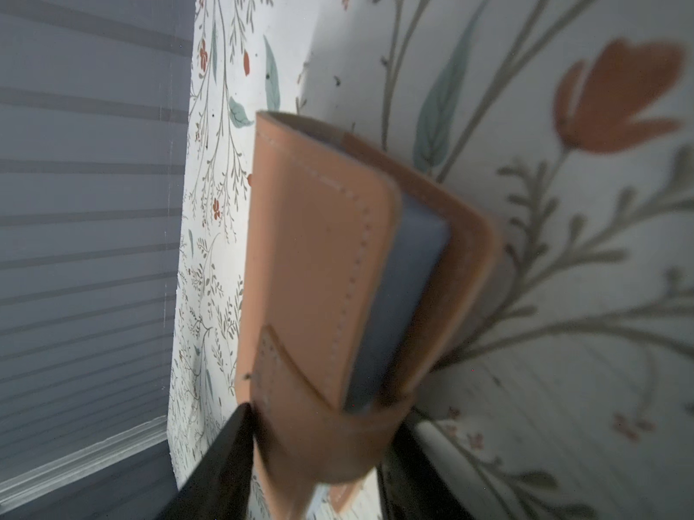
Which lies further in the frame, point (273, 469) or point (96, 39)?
point (96, 39)

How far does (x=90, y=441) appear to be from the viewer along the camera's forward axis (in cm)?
64.7

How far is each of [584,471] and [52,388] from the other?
0.673m

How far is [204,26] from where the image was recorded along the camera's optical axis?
0.564 feet

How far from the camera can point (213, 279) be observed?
8.94 inches

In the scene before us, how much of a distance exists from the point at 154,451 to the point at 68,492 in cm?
17.7

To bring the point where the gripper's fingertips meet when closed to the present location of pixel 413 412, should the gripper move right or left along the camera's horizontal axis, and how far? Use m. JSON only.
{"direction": "right", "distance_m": 0.030}

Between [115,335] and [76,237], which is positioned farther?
[115,335]

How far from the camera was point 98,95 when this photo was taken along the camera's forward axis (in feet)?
0.701

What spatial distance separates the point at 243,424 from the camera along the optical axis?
80 mm

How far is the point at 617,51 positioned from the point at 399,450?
0.084 meters

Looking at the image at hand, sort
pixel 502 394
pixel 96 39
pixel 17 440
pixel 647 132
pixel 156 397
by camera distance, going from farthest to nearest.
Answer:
pixel 156 397
pixel 17 440
pixel 96 39
pixel 502 394
pixel 647 132

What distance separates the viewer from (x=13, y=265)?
0.876ft

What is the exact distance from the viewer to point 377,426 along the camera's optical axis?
0.068 m

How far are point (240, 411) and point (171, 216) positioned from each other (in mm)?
323

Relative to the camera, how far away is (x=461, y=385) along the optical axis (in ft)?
0.251

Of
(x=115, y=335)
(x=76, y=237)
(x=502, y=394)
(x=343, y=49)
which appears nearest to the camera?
(x=502, y=394)

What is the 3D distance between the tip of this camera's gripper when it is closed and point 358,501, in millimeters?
47

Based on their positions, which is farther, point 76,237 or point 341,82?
point 76,237

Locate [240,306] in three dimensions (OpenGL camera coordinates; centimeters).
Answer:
(-7.2, -2.9, -18.9)

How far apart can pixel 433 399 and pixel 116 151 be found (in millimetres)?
320

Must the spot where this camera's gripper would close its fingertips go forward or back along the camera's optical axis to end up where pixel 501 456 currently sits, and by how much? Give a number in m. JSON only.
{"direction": "back", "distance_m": 0.023}

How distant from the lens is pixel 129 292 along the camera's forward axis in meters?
0.383

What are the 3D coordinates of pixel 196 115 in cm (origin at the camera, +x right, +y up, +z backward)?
(-11.3, 10.2, -20.6)

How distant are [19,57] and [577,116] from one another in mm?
309

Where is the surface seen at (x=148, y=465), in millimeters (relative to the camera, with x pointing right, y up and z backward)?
(-515, -498, -715)

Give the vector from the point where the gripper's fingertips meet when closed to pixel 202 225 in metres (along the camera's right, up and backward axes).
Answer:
(-0.109, 0.075, -0.137)
